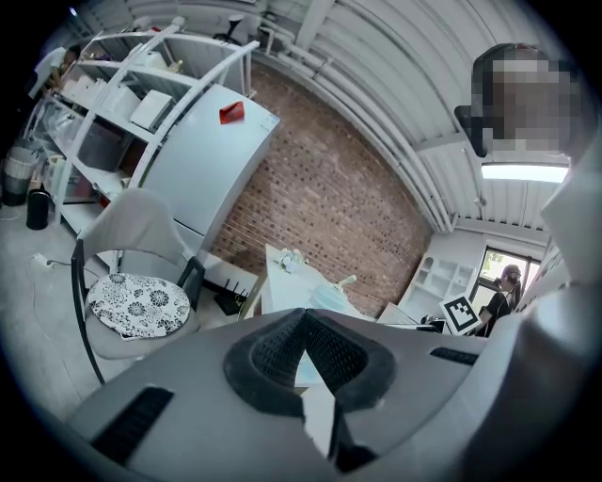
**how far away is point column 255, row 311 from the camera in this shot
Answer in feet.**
3.2 ft

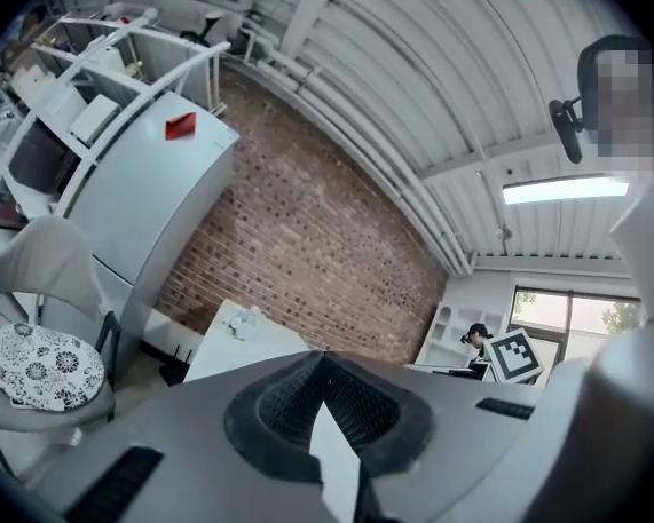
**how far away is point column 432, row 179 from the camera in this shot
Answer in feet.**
5.4 ft

